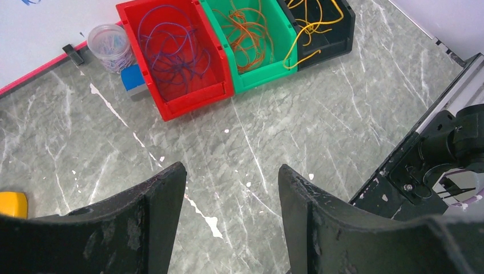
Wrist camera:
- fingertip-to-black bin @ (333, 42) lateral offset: 18.2 centimetres right
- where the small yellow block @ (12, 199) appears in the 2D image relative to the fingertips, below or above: below
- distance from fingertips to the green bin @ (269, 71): 29.3 centimetres
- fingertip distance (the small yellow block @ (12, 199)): 35.4 centimetres
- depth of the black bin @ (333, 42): 47.7 centimetres
